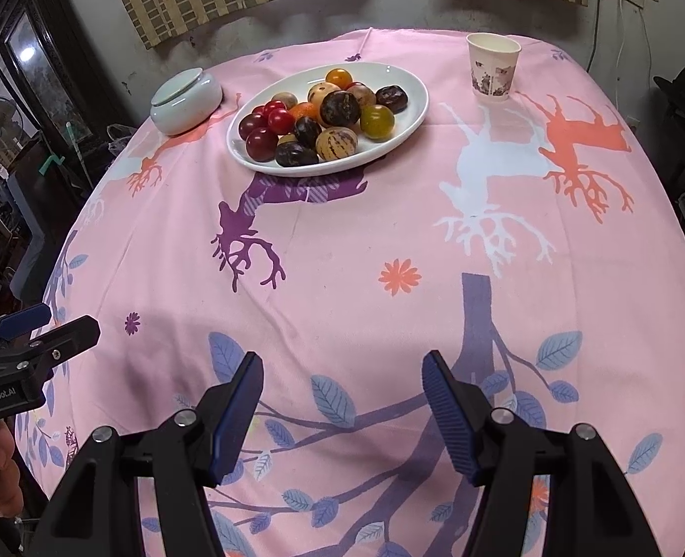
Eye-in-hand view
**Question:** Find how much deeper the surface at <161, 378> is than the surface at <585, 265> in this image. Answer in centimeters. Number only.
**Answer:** 4.2

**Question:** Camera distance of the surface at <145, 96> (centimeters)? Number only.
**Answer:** 106.9

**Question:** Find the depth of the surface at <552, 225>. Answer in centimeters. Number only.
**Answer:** 22.8

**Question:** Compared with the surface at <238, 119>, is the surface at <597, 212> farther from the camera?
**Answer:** nope

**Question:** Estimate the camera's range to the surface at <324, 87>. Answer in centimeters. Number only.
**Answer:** 34.5

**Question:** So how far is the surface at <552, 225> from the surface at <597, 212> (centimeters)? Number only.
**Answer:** 6.2

